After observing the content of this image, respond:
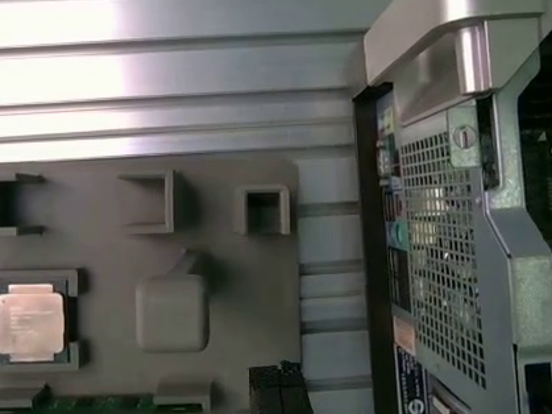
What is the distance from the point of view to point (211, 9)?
35.4 cm

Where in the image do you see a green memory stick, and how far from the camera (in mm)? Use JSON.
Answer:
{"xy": [88, 404], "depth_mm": 333}

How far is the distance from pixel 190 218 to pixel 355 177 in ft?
0.380

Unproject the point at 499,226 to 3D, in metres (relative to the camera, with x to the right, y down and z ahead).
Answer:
(0.085, 0.007, 0.205)

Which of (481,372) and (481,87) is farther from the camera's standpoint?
(481,372)

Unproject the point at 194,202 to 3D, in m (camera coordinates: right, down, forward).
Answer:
(-0.055, -0.003, 0.350)

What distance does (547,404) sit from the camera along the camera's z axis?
0.650ft

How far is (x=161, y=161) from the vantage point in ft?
1.151

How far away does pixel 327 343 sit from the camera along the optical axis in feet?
1.191

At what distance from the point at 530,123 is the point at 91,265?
12.03 inches

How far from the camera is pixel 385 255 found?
0.347 m

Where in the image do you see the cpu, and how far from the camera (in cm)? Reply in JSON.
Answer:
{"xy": [32, 319], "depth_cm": 32.6}

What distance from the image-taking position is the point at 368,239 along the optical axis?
347 mm

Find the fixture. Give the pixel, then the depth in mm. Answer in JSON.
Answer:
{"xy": [223, 245], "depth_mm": 351}

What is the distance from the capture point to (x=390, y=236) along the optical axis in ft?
1.115

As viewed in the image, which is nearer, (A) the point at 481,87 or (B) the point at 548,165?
(A) the point at 481,87

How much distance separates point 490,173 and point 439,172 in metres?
0.044

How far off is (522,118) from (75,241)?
0.307m

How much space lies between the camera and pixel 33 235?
341 mm

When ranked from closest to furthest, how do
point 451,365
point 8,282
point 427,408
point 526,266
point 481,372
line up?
point 526,266
point 481,372
point 451,365
point 8,282
point 427,408
